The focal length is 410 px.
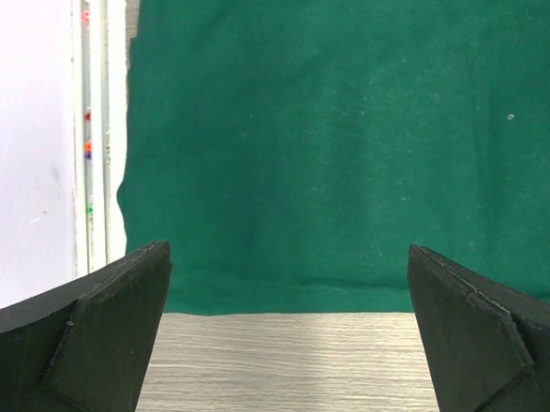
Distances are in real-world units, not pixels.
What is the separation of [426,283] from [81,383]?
0.098 m

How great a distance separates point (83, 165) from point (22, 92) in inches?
3.23

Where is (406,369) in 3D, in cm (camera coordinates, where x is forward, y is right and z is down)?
(33.2, 10.9, 13.6)

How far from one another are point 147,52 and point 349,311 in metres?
0.285

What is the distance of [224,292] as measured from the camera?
13.92 inches

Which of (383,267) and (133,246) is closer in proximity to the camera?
(383,267)

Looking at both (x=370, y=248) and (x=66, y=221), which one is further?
(x=66, y=221)

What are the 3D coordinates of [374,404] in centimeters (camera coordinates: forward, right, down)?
(33.7, 8.4, 16.8)

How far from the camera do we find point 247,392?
356 mm

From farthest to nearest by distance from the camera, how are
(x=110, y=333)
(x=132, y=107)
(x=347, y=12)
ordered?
1. (x=132, y=107)
2. (x=347, y=12)
3. (x=110, y=333)

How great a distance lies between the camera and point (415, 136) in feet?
1.038

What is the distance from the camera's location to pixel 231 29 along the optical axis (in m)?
0.346

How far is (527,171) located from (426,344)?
0.759 ft

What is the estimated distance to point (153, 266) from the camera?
0.438 ft

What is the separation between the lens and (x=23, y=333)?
72 millimetres

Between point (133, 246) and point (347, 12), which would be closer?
point (347, 12)

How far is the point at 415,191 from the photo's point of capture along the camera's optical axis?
0.318 meters

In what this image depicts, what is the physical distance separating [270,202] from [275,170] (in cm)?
2.7

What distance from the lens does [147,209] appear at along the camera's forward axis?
36.3 centimetres

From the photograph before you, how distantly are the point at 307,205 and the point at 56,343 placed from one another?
10.48 inches

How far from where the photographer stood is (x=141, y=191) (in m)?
0.364

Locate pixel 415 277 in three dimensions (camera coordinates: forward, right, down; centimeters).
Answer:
(13.6, 4.8, 2.5)

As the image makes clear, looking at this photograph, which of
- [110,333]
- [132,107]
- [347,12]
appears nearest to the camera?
[110,333]
